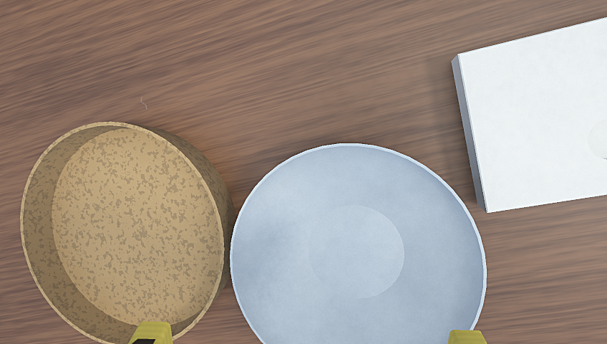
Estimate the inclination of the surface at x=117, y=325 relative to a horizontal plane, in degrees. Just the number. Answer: 84
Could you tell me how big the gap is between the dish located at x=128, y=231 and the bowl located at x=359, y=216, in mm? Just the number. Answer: 7
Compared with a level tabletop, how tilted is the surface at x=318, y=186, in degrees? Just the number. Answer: 34
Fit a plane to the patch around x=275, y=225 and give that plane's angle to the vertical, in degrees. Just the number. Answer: 55
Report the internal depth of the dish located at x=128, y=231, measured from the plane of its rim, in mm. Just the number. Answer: 17
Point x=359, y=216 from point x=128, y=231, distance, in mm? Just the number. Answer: 125
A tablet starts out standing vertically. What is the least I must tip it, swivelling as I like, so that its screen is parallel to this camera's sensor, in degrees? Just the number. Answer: 76
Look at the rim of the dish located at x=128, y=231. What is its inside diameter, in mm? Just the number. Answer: 113
